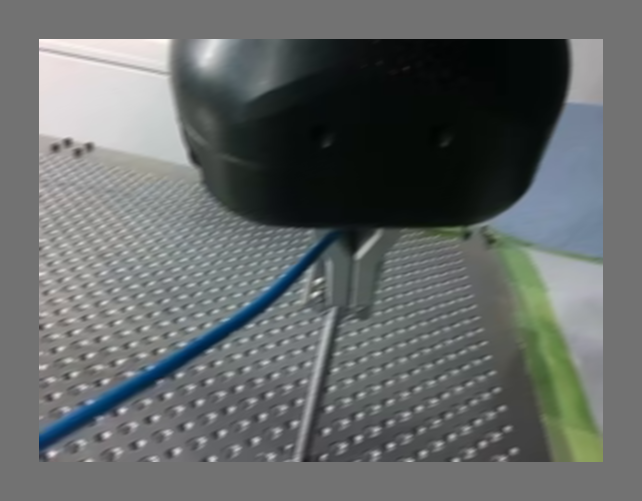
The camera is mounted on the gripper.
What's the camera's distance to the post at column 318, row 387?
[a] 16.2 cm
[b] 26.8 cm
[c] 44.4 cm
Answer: [b] 26.8 cm
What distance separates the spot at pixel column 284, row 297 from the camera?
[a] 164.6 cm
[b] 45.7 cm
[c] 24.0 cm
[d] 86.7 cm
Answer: [b] 45.7 cm
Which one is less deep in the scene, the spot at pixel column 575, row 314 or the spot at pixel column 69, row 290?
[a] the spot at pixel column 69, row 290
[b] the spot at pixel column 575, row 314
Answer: [a] the spot at pixel column 69, row 290
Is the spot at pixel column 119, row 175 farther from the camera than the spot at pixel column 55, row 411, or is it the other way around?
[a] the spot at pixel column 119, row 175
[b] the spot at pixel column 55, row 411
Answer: [a] the spot at pixel column 119, row 175
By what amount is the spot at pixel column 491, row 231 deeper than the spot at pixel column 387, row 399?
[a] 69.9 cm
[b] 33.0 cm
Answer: [b] 33.0 cm
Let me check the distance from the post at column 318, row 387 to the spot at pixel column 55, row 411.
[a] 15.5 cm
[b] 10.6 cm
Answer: [a] 15.5 cm
